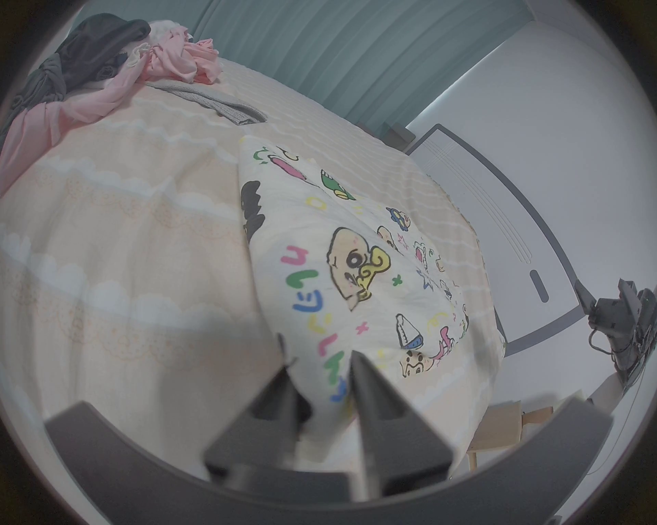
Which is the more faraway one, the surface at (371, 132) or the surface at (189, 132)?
The surface at (371, 132).
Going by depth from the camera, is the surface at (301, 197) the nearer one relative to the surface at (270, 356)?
No.
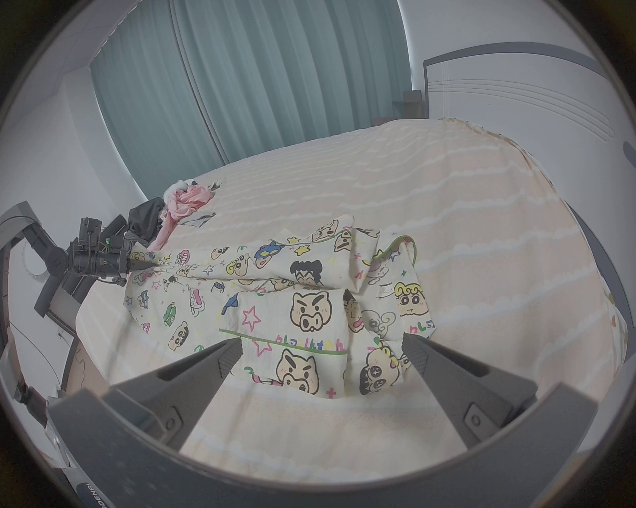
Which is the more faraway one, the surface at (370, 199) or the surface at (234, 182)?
The surface at (234, 182).
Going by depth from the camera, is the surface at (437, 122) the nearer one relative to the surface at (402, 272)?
No.
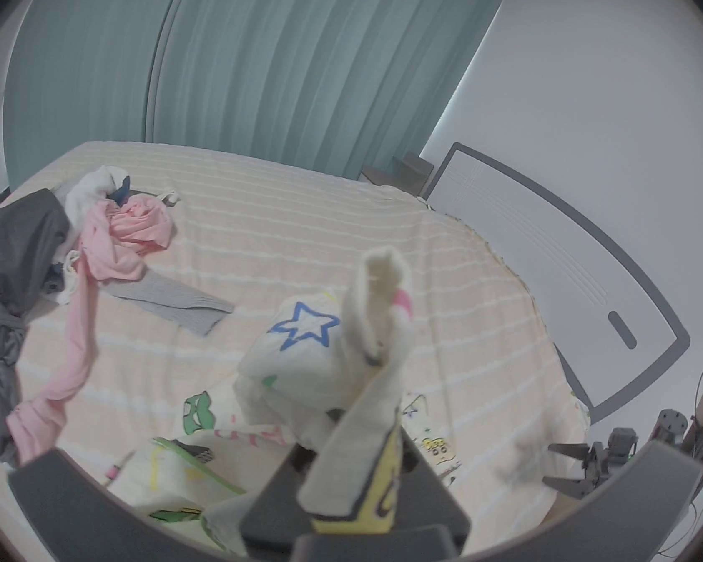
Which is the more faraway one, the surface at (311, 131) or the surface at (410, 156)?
The surface at (410, 156).
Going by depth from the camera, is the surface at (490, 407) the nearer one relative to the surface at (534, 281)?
Yes.
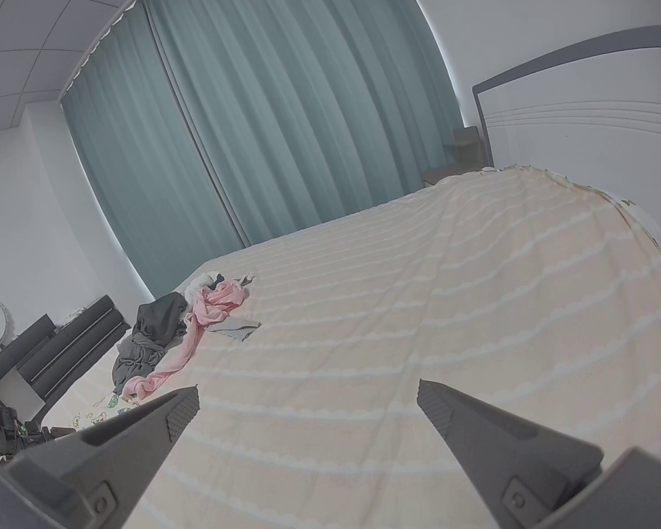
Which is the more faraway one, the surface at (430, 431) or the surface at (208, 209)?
The surface at (208, 209).
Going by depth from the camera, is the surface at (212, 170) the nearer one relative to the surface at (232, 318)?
No.
